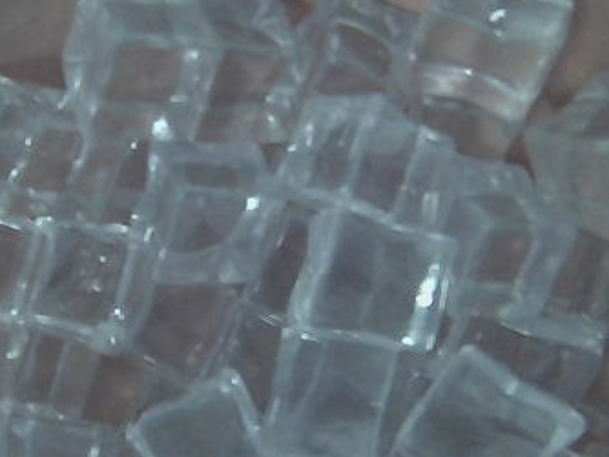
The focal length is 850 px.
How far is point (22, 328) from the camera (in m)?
0.157
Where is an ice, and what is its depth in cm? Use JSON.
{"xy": [491, 26], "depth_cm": 14.9}
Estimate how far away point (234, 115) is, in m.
0.156
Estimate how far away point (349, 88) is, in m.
0.157
